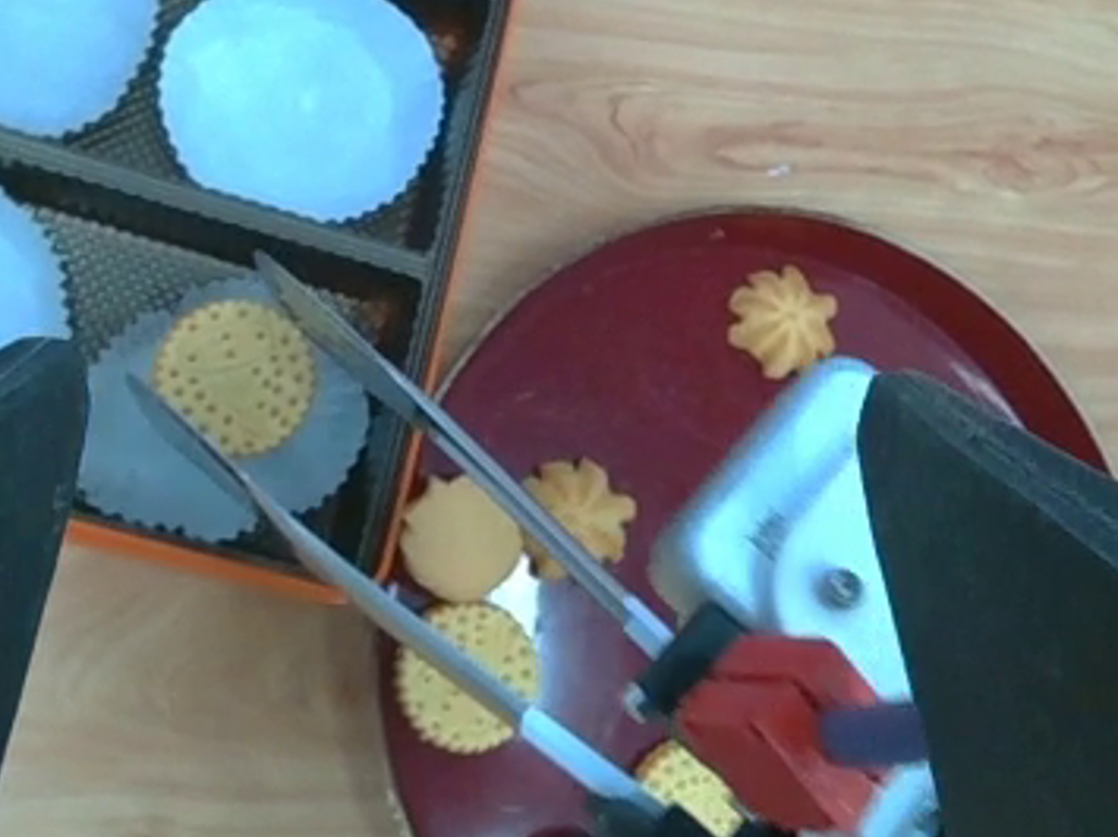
Prompt: Ignore everything else; how wide is the golden cookie at column 228, row 366? (in inches)
Response: 2.0 inches

Prompt: How far away does the dark red round plate at column 609, row 382 sit from the point where this was shot? (in inches)
Response: 19.3 inches

Prompt: how far away is the golden cookie at column 228, row 366 from the camera in this shot
(in inches)
Response: 17.1 inches

